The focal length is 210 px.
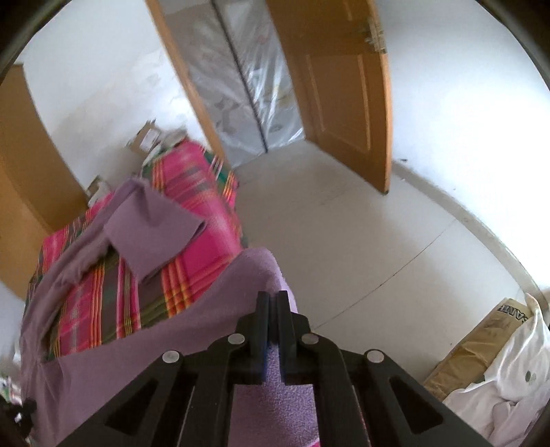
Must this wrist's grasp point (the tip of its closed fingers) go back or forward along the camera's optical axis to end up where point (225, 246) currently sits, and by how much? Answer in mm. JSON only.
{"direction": "forward", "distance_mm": 77}

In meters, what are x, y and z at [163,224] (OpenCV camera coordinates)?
(-0.139, -0.021, 0.241)

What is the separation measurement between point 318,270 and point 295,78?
4.821 feet

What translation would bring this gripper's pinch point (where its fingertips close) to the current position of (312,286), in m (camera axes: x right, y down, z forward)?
(0.173, 0.164, 0.775)

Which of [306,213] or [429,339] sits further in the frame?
[306,213]

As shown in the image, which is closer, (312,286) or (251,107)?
(312,286)

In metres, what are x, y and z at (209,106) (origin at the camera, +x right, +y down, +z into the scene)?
(-0.490, -1.033, 1.330)

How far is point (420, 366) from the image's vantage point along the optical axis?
0.54 m

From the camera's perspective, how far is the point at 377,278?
0.84m

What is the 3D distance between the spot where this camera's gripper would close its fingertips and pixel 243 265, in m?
0.03

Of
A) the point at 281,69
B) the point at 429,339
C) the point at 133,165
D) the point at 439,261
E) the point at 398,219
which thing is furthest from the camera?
the point at 281,69

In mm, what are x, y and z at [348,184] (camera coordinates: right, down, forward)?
(486, -366, 1268)

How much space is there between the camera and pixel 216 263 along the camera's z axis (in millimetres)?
188

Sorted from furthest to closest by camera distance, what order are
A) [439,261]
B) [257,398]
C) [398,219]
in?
[398,219] → [439,261] → [257,398]

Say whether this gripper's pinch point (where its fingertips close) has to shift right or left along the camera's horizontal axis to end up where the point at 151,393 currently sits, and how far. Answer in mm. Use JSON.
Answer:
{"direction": "left", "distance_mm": 43}

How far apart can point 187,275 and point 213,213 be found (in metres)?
0.09

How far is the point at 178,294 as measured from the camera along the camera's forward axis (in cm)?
17.5

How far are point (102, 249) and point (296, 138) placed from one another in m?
1.93

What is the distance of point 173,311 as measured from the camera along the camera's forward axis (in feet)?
0.54

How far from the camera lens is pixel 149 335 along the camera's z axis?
0.429 ft

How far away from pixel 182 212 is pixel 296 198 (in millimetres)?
1125

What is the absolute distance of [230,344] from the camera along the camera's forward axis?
7.4 cm

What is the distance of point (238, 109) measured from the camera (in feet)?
4.74

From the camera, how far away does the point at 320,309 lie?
82.8 cm

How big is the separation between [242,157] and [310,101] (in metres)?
0.76

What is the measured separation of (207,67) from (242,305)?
5.619 feet

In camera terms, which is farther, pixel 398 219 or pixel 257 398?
pixel 398 219
